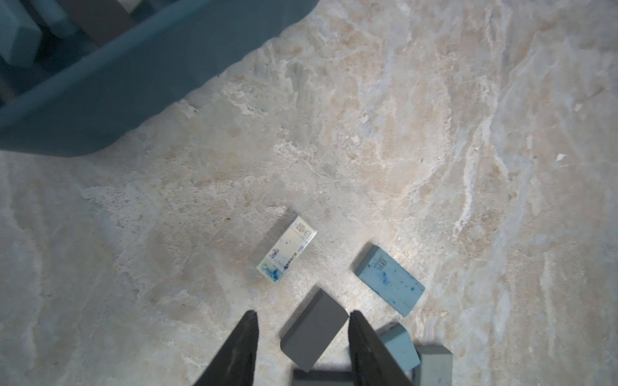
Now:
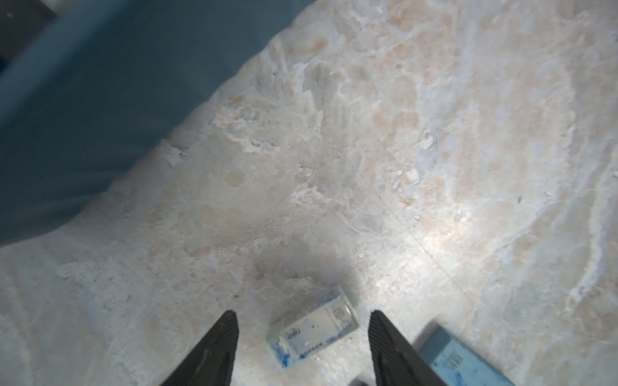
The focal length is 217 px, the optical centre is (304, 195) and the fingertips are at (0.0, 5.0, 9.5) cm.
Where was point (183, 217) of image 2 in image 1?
[192, 157]
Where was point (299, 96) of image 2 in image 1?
[282, 81]
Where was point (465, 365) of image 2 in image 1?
[388, 266]
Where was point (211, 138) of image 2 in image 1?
[219, 102]
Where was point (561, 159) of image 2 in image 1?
[445, 136]
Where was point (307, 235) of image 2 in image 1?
[284, 175]
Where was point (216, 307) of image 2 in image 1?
[212, 227]
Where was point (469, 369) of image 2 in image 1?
[391, 269]
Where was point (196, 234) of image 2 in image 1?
[201, 170]
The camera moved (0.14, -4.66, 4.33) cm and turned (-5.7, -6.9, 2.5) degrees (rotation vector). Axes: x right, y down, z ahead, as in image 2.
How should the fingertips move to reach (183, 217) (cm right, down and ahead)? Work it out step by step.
Same point in image 1: (192, 157)
Lens distortion: small
With the camera's turn undone = (192, 157) rotated by (5.7, 6.9, -2.5) degrees = (219, 141)
Disparity in y = 141 - 217 = -76 px
Pixels from centre = 141 - 195 = -54 px
Depth = (focal length * move down - pixels from centre * move ahead) / disparity = (217 * (-4.66) - (-54) * 4.33) / (-76) = (-1011.22 - (-233.82)) / (-76) = -777.4 / (-76) = 10.2 cm
Right of the camera = (x - centre x) * depth / focal length = (183 - 304) * 10.2 / 217 = -5.7 cm
Down from the camera = (y - centre y) * depth / focal length = (217 - 195) * 10.2 / 217 = 1.0 cm
From the fingertips = (right, down, depth) - fingertips = (-5.7, 1.0, 10.2) - (0.0, 5.0, 9.5) = (-5.7, -4.0, 0.7) cm
Would closing now pinch that exact spot? no
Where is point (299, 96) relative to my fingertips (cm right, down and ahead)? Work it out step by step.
Same point in image 1: (282, 81)
Lens distortion: small, but non-square pixels can throw off triangulation
Estimated depth ≈ 10.2 cm
Right of the camera ≈ -0.3 cm
Down from the camera ≈ -4.4 cm
From the fingertips = (right, down, depth) - fingertips = (-0.3, -4.4, 10.2) - (0.0, 5.0, 9.5) = (-0.3, -9.4, 0.7) cm
Would closing now pinch that exact spot? no
